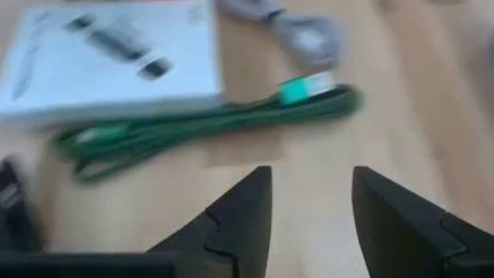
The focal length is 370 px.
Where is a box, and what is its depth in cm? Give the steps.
Pixel: (109, 63)
Edge pixels: (1, 69), (216, 49)
Size in the image = √((216 − 1)² + (69 − 49)²) = 216 px
Real size ≈ 11.9 cm
Distance = focal length × real size ÷ size in the image = 370 × 11.9 ÷ 216 = 20.4 cm
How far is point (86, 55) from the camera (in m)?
0.210
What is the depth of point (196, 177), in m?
0.201
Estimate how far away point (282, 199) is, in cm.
20.0
